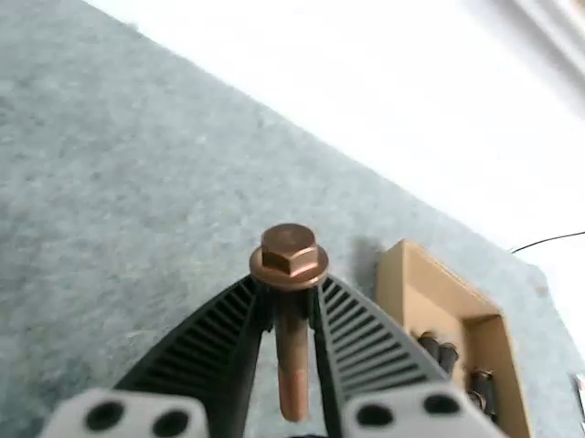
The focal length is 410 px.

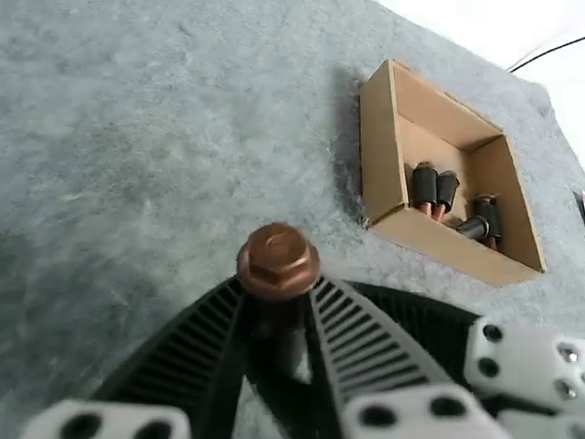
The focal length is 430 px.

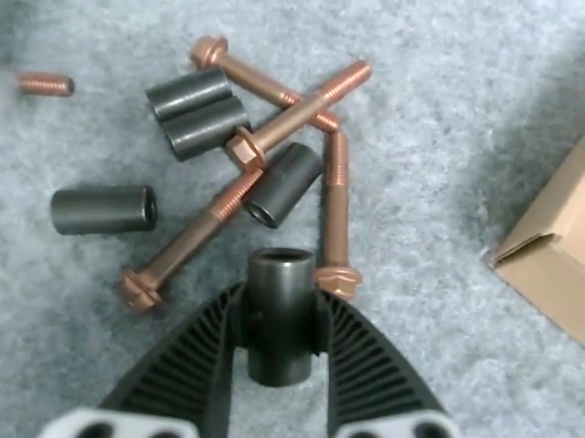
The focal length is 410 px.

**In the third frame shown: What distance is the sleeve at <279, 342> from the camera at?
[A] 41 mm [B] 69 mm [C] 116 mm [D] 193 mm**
C

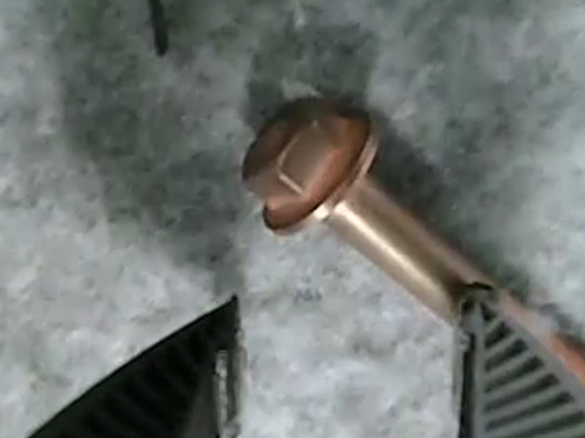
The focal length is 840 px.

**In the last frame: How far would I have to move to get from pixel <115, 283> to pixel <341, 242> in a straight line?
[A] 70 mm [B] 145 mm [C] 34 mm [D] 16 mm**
C

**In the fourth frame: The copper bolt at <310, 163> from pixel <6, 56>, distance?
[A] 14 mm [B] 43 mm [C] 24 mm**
B

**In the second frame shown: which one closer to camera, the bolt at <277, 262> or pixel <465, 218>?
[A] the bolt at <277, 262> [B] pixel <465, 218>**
A

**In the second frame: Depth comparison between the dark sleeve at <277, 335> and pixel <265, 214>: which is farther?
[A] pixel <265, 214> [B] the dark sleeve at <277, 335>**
A

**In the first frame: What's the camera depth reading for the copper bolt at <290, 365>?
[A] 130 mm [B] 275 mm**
A

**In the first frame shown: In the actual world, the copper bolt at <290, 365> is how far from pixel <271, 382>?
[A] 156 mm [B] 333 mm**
A

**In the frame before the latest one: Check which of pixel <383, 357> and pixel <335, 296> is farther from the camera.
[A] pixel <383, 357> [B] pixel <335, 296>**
B

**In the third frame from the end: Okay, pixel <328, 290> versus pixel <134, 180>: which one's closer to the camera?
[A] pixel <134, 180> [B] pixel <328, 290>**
B

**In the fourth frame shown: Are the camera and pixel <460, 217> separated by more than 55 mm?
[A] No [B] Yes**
B

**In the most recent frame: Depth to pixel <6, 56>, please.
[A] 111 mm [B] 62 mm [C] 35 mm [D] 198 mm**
A

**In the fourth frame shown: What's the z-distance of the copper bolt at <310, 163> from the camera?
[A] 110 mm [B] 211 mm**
A

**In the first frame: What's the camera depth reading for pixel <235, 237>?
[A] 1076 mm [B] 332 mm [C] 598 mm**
B

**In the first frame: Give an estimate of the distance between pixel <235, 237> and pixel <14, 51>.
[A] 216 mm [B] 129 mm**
A

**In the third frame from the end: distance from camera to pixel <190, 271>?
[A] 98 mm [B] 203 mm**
B

